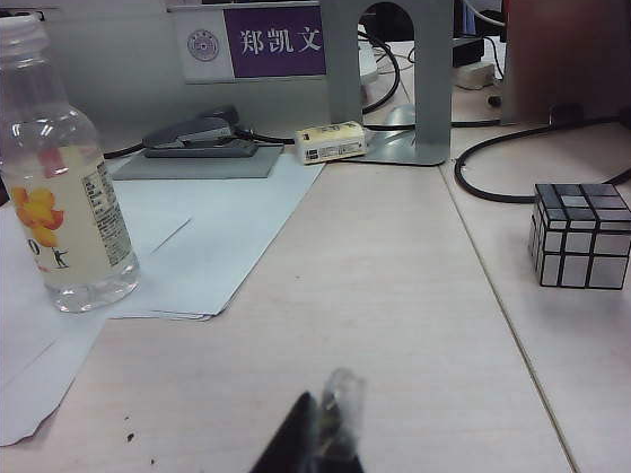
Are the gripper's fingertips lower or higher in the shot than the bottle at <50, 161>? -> Lower
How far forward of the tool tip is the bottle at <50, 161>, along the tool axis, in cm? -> 22.9 cm
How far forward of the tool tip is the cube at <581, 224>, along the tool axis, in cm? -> 23.3 cm
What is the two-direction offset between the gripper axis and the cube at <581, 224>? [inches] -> 6.0 in to the right, then 4.6 in down
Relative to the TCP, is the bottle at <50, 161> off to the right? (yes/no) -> No
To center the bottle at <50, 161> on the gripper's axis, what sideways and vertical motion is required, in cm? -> 19.7 cm to the left, then 7.0 cm down
